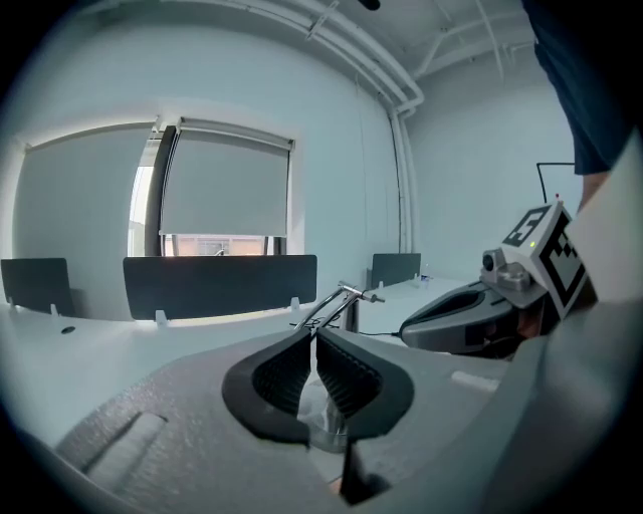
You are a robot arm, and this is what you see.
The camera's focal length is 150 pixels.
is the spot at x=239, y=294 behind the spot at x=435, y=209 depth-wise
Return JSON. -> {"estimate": false}
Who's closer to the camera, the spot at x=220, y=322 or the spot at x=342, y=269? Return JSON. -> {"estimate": "spot at x=220, y=322"}
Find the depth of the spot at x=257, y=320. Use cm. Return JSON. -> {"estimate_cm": 55.1}
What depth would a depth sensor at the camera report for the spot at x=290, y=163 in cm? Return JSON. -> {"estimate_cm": 91.0}
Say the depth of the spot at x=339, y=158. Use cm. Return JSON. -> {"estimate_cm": 93.9}
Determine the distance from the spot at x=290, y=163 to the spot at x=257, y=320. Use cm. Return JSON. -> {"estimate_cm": 95.0}
